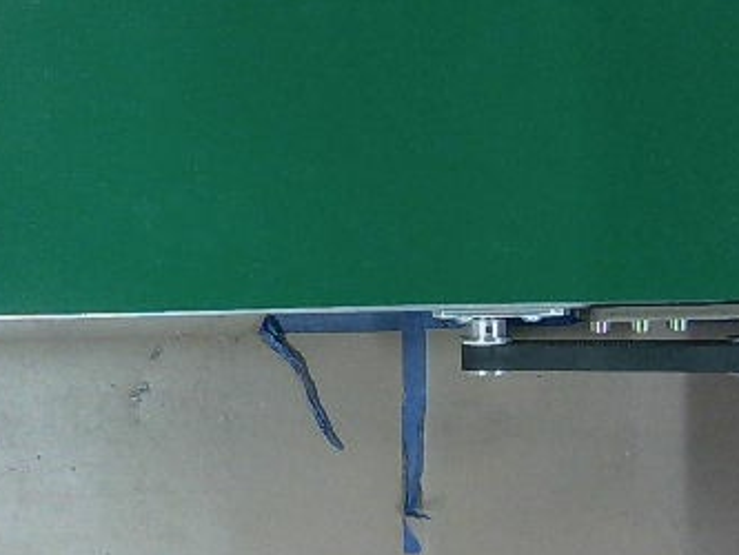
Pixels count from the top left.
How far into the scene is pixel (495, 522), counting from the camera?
Approx. 17.6 in

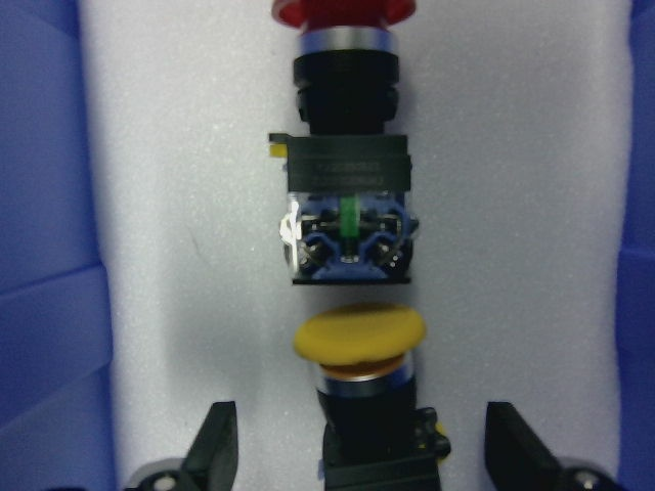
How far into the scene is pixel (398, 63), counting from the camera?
Approx. 5.0 in

